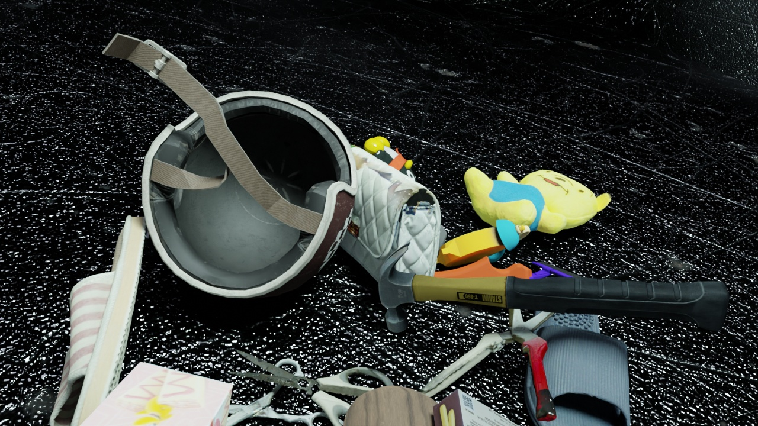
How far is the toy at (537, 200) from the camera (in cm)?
87.6
